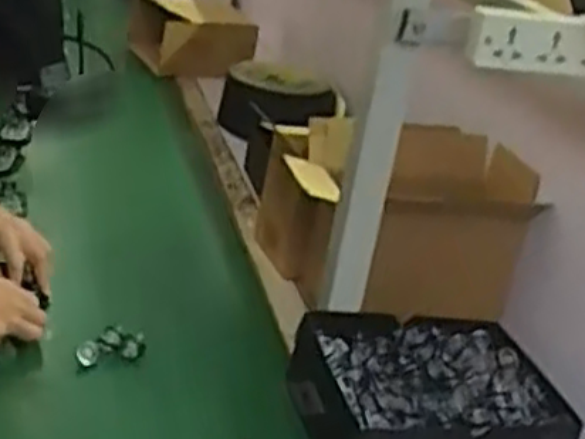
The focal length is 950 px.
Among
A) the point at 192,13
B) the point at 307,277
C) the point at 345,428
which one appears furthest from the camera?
the point at 192,13

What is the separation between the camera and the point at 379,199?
39.50 inches

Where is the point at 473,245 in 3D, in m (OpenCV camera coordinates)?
(0.206, 0.029, 1.123)

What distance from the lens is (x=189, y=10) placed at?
1940mm

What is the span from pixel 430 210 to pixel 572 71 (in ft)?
0.734

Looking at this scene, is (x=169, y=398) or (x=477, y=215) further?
(x=477, y=215)

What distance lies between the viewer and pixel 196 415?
3.150 feet

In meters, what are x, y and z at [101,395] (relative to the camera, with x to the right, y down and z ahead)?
(-0.199, 0.184, 0.982)

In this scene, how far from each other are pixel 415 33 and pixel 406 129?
0.160m

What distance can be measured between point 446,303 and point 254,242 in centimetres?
30.7

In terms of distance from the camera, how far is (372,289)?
1084mm

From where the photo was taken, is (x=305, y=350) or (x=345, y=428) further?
(x=305, y=350)

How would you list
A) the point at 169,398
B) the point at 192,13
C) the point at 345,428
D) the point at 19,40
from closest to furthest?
the point at 345,428
the point at 169,398
the point at 19,40
the point at 192,13

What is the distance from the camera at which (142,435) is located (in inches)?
36.58

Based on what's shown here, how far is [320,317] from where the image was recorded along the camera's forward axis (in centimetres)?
101.3

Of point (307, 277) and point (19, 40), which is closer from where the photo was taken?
point (19, 40)

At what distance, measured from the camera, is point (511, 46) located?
890 millimetres

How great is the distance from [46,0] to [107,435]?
45.3 cm

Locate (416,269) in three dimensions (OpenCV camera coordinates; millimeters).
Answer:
(138, 56, 1093)

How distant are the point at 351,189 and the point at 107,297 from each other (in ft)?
1.266

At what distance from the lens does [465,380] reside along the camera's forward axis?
0.977 metres

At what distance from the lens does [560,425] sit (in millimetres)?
958

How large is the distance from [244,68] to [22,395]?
941 mm
